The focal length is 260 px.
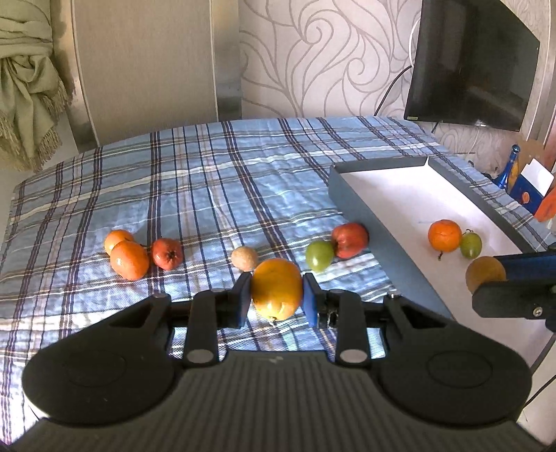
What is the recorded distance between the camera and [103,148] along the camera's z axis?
0.361m

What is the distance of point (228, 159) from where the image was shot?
0.389m

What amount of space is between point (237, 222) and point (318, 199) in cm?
10.2

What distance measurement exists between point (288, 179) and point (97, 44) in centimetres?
47.1

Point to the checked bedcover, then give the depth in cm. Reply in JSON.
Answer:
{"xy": [209, 181], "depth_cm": 34.5}

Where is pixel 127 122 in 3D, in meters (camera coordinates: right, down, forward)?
(-0.322, -0.205, 0.463)

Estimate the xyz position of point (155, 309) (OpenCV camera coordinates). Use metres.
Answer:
(-0.043, 0.032, 0.080)

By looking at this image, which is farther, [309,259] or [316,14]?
[316,14]

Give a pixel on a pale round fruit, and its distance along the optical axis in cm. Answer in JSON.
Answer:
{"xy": [244, 257], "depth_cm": 22.7}

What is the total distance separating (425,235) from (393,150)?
0.232 metres

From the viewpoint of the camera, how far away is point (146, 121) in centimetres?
47.8

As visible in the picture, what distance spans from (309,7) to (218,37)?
0.235 m

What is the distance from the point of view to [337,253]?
9.57 inches

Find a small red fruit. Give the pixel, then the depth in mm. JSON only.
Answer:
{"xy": [168, 254], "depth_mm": 221}

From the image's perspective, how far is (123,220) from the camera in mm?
282

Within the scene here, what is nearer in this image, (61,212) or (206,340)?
(206,340)

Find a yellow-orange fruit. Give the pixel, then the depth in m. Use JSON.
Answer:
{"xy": [277, 289], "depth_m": 0.137}

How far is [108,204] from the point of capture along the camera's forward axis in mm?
306

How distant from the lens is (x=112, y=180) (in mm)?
343

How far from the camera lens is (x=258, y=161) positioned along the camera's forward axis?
0.386 m

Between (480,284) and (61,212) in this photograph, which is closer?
(480,284)
